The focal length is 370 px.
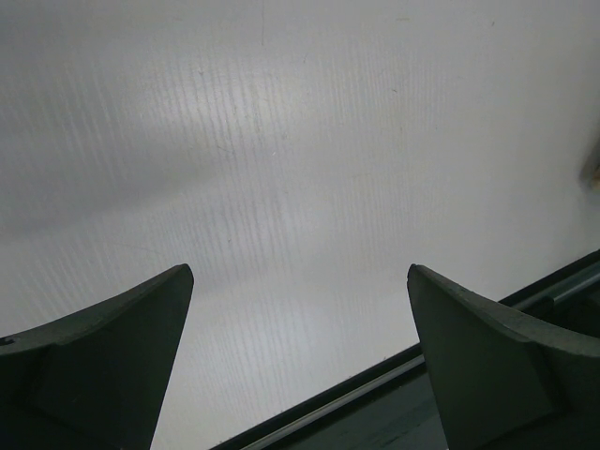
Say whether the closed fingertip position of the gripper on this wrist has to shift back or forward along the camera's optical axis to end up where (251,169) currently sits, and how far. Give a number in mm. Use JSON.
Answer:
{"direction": "forward", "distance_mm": 69}

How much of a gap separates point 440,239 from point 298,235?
0.135 metres

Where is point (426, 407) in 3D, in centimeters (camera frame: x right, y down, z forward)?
(13.5, 17.6, 37.3)

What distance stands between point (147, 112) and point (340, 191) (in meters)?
0.128

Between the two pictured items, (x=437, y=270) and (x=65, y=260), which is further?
(x=437, y=270)

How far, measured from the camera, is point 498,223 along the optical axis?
13.19 inches

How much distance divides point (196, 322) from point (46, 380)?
17.1 cm

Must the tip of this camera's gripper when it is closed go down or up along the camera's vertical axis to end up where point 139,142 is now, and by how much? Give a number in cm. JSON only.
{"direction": "up", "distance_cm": 6.5}

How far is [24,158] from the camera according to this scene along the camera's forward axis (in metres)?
0.170

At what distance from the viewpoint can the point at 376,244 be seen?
0.278m

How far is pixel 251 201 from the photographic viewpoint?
0.224m

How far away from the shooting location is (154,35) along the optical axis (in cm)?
17.6

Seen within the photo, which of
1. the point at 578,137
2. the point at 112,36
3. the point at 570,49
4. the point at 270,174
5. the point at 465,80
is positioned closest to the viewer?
the point at 112,36

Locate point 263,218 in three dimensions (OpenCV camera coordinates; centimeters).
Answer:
(-2.0, -1.1, 23.2)

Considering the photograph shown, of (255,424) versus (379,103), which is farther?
(255,424)

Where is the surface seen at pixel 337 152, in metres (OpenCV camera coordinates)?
(0.027, -0.055, 0.238)

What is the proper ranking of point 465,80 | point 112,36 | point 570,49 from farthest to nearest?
point 570,49, point 465,80, point 112,36

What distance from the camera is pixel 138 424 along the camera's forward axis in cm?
10.3

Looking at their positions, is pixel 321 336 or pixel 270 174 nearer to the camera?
pixel 270 174

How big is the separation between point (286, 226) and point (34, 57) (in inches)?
6.05

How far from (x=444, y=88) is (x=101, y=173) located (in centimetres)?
23.2

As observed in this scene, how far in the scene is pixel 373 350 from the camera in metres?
0.316

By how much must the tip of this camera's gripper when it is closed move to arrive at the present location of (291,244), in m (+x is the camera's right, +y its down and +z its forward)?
(-0.002, -0.012, 0.096)

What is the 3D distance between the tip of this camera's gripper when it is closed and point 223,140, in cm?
9.9

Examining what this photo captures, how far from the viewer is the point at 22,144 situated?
0.551 ft

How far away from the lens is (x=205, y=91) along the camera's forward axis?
0.635 ft

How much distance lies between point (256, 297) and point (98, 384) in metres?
0.165
